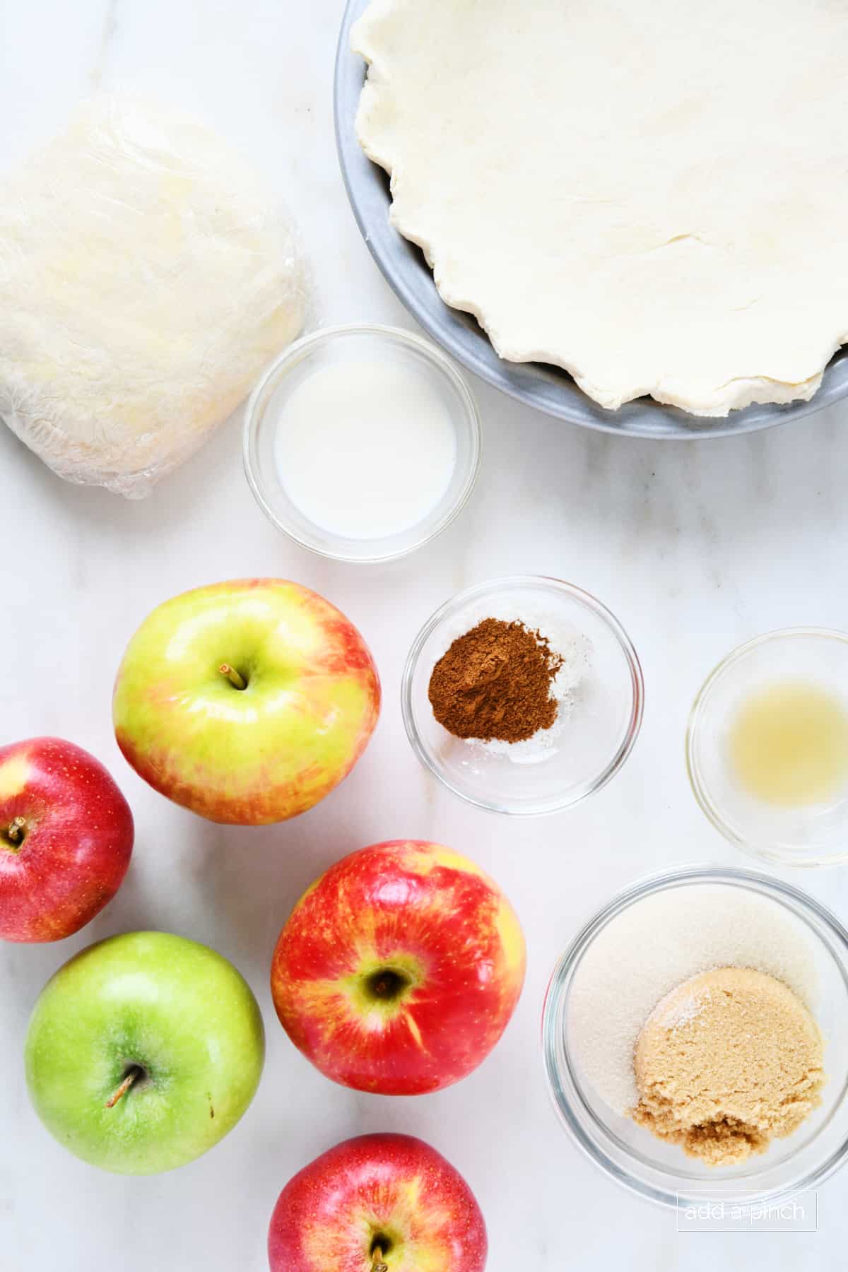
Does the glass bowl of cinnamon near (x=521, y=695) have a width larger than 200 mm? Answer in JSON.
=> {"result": false}
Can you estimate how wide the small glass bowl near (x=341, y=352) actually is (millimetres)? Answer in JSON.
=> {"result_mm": 83}
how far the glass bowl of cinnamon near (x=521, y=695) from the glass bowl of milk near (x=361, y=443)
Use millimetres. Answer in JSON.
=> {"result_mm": 104}
